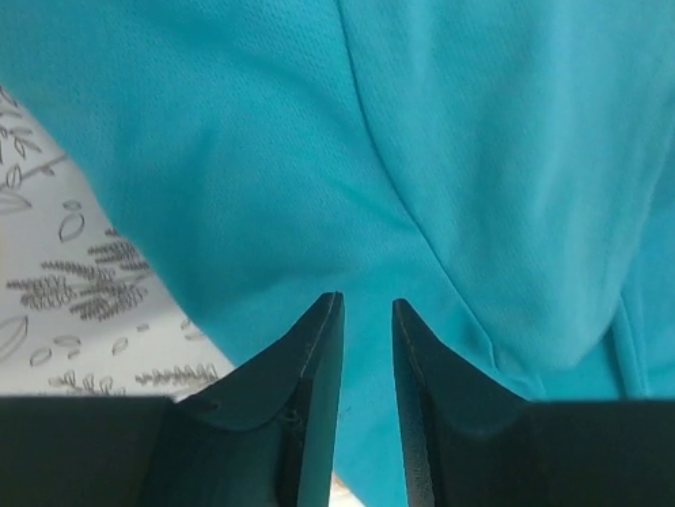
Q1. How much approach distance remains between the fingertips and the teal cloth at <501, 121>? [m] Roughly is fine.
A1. 0.04 metres

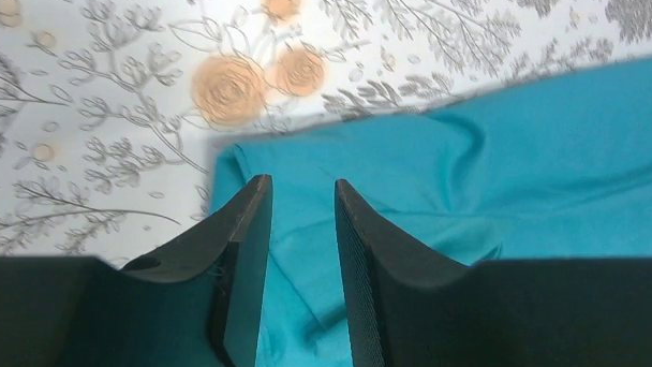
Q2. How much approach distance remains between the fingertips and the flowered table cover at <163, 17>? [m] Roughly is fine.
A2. 0.10 metres

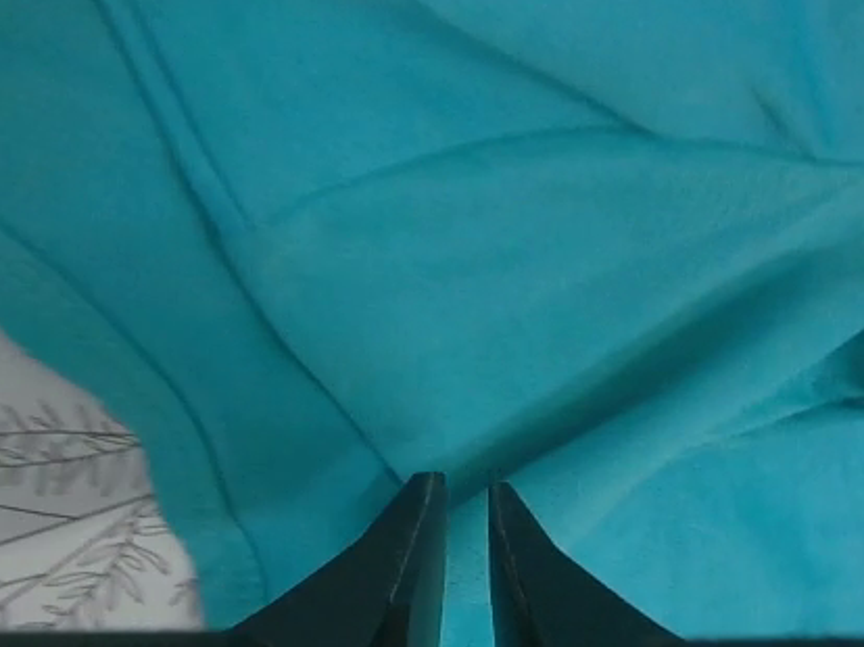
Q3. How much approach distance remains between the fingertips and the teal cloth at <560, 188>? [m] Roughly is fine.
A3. 0.05 metres

